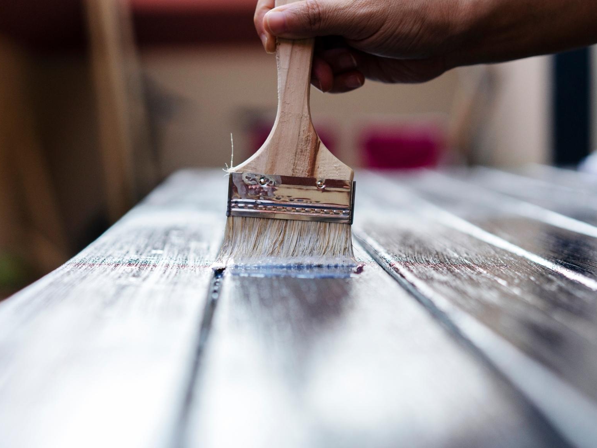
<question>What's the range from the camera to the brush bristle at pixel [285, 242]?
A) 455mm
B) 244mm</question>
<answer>A)</answer>
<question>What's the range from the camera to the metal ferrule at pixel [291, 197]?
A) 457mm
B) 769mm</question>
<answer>A)</answer>
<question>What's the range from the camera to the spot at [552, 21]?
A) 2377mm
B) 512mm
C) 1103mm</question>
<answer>B)</answer>
